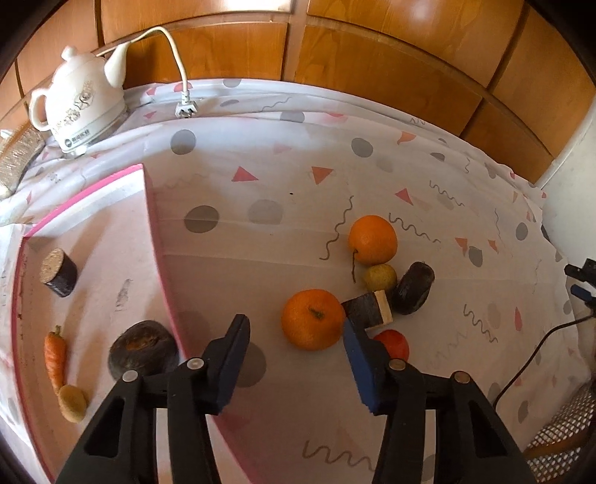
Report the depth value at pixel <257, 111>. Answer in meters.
About 0.280 m.
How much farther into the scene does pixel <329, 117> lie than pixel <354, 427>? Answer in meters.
About 0.129 m.
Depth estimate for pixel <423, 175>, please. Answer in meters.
About 0.276 m.
